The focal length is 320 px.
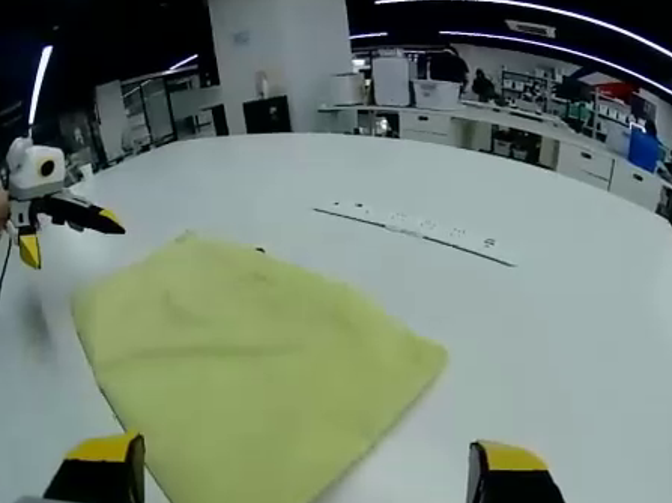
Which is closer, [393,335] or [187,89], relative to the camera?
[393,335]

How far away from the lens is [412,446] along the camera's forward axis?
15.9 cm

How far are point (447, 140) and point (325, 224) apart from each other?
6.386 feet

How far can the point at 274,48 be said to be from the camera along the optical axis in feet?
7.652

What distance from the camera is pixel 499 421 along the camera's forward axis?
16.6 centimetres

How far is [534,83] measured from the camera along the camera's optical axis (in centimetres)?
421.5

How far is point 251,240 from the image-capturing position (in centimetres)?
39.9

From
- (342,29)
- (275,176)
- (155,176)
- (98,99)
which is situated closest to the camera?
(275,176)

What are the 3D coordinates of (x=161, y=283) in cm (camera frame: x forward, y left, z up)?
(31.9, 19.7, -3.2)

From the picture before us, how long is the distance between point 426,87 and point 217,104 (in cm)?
228.5

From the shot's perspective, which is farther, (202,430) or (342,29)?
(342,29)

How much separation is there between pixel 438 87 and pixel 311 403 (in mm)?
2298

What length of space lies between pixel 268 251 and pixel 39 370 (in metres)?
0.302

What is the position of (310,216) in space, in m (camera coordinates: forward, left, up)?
(0.451, 0.036, 0.050)

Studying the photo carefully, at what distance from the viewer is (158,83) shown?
4.882m

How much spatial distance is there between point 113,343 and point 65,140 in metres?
6.420

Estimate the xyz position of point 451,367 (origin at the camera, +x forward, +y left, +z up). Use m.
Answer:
(0.210, -0.087, -0.082)

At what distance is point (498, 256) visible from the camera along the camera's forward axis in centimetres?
34.1

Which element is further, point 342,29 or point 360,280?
point 342,29

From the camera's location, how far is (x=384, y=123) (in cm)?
259.8

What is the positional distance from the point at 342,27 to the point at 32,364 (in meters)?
3.534

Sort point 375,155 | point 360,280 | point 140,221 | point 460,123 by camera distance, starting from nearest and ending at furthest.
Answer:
point 360,280 < point 140,221 < point 375,155 < point 460,123

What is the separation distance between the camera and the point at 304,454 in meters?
0.150
